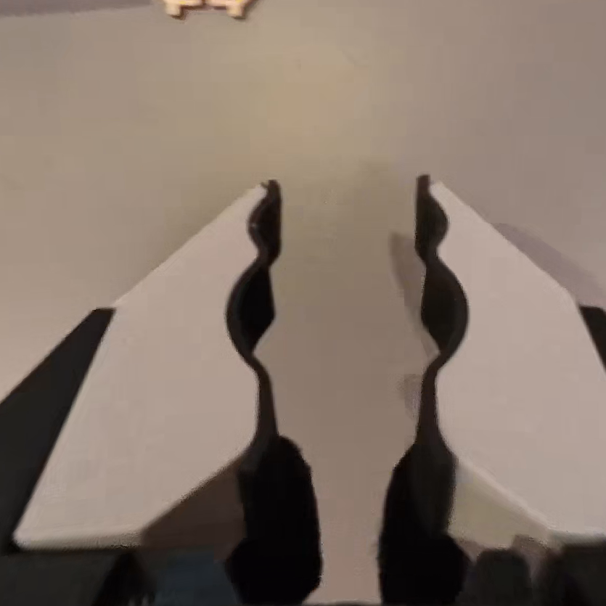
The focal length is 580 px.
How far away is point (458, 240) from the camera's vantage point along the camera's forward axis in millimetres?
109

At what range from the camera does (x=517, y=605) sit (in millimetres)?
58

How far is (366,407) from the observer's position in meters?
0.21

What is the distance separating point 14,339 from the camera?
10.20 inches

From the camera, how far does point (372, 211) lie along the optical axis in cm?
20.2

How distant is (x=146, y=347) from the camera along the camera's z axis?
9.1 centimetres

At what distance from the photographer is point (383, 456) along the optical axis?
0.21m
